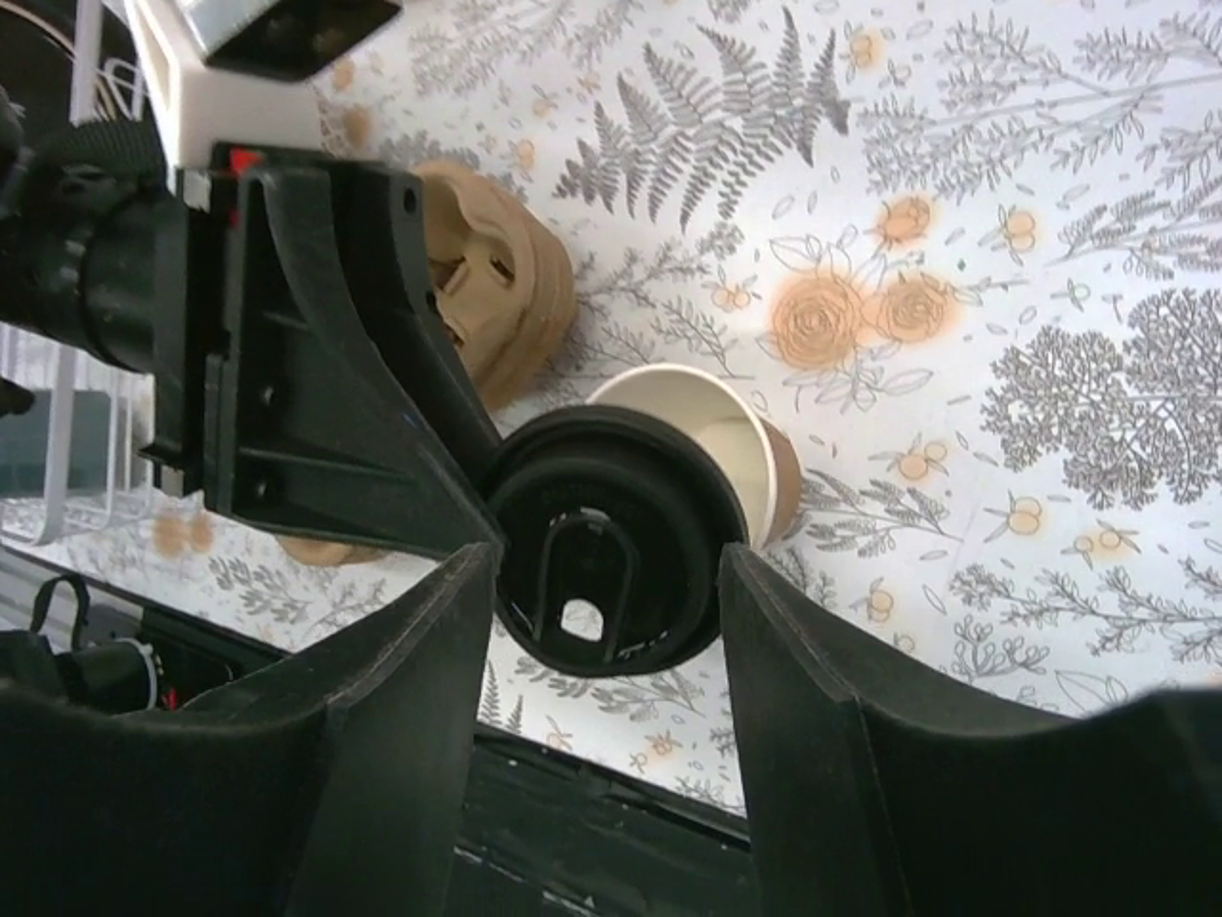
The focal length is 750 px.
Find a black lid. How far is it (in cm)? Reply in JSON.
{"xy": [617, 514], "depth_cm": 20.8}
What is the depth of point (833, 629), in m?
0.10
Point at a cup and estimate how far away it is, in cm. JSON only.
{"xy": [690, 400], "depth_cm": 29.0}
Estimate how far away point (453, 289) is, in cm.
39.0
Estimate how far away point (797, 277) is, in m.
0.35
